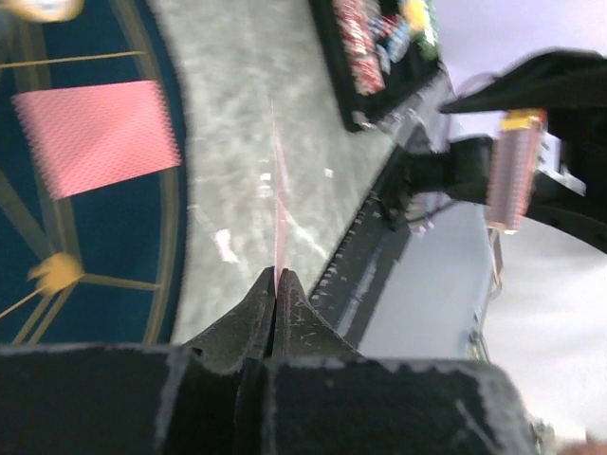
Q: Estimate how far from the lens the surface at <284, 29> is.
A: 0.418 meters.
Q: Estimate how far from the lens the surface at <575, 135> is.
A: 0.275 meters.
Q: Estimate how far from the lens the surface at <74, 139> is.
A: 0.252 meters.
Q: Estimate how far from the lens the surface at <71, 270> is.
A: 0.250 meters.
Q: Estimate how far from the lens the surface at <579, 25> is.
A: 0.644 meters.
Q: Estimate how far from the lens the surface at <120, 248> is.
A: 0.275 meters.
